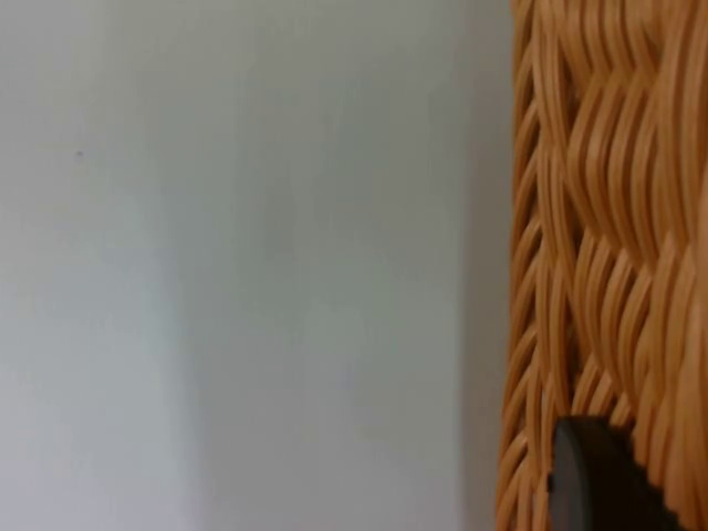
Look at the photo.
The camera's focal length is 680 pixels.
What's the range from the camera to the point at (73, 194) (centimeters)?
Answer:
18.5
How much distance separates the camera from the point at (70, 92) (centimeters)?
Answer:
18.0
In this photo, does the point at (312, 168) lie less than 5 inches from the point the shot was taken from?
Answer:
no
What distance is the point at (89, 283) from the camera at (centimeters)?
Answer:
19.1
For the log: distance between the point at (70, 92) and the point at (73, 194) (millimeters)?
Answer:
27
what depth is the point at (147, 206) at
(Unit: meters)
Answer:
0.192
